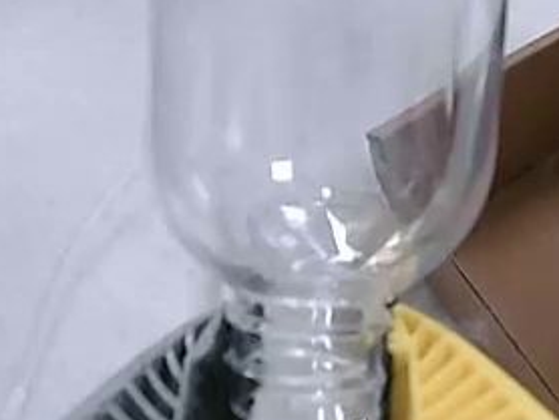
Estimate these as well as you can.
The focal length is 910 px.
### Along the viewing direction, how far away is point (x=53, y=310)? Tell me briefly.
Estimated at 30.3 cm.

### Any idea how far point (x=173, y=292) is from point (x=53, y=310)? Tell me briefly.
approx 4.1 cm

### how far apart point (x=445, y=368) and point (x=63, y=308)
Tell me briefly.
20.1 cm

### Find the distance between point (x=129, y=234) and the camera. Tell me briefly.
It's 31.4 cm away.

### Length of the straight line joining point (x=413, y=362) and point (x=129, y=234)? Tell me briefly.
About 20.1 cm.

### What is the depth value of point (x=63, y=308)? Tell me briefly.
The depth is 30.3 cm.

### depth of point (x=173, y=292)
Tell me briefly.
Estimated at 29.6 cm.

